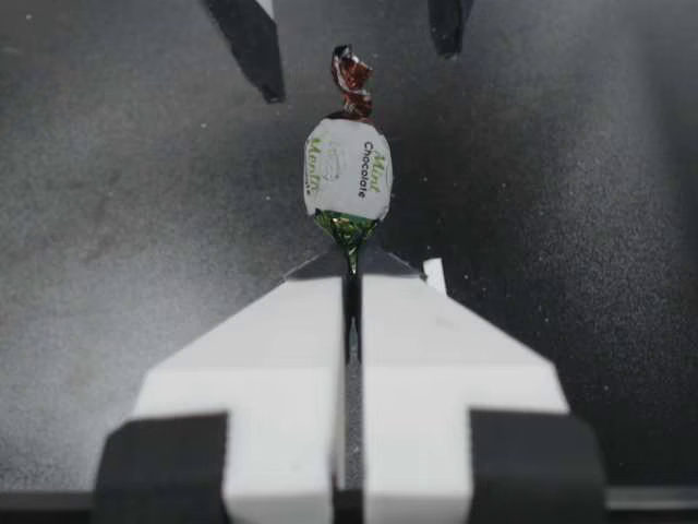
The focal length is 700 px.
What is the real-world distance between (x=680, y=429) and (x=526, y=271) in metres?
0.101

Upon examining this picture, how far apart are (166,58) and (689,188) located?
1.041 feet

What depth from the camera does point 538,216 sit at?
0.360 meters

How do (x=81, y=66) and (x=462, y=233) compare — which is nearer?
(x=462, y=233)

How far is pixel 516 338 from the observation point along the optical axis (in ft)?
1.119

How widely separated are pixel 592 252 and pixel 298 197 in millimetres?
160

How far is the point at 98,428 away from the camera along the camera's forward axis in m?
0.364

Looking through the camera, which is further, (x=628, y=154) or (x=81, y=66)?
(x=81, y=66)

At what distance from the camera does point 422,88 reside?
1.311 feet

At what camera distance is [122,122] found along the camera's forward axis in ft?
1.415

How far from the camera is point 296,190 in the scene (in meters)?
0.392

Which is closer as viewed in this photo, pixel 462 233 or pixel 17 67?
pixel 462 233

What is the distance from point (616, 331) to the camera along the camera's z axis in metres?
0.332

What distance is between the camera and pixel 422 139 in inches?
15.27

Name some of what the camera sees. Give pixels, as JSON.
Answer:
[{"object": "candy", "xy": [349, 168]}]

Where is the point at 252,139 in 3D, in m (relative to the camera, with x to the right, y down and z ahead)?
(-0.055, -0.078, 0.409)

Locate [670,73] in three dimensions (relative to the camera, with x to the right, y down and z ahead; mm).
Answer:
(175, -107, 374)

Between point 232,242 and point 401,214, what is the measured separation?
9.5cm
